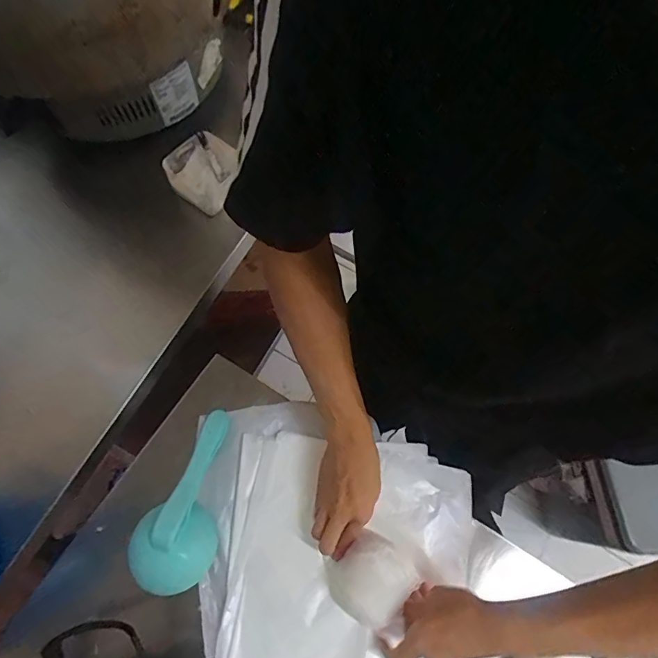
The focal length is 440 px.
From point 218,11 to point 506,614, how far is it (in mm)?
771

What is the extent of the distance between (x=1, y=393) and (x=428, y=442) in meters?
0.752

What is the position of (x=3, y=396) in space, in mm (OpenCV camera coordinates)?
(-590, 122, 794)

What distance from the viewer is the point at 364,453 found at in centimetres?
49.5

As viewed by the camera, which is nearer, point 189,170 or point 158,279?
point 189,170

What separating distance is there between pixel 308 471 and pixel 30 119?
68.9 centimetres

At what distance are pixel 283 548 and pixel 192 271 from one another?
1.994 ft

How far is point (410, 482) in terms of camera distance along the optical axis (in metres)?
0.551

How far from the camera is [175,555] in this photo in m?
0.491

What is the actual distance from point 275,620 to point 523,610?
26.6 cm

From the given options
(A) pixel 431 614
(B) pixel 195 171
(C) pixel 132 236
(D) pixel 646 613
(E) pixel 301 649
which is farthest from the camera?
(C) pixel 132 236

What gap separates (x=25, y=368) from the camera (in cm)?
81.2

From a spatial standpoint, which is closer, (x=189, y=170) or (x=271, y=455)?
(x=271, y=455)

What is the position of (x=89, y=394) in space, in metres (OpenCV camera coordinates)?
(-0.512, 0.139, 0.937)

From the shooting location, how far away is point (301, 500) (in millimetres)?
548

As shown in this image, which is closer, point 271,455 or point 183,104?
point 271,455

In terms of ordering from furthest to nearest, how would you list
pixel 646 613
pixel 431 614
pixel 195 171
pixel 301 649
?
pixel 195 171 → pixel 301 649 → pixel 431 614 → pixel 646 613

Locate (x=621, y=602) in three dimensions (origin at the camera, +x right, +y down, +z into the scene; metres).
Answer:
(0.223, 0.209, 0.340)

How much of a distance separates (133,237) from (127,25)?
0.417 metres

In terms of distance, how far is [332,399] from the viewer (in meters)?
0.488

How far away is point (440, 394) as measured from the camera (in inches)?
22.01

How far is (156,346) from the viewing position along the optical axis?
0.991 m

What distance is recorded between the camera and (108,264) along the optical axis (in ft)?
2.766
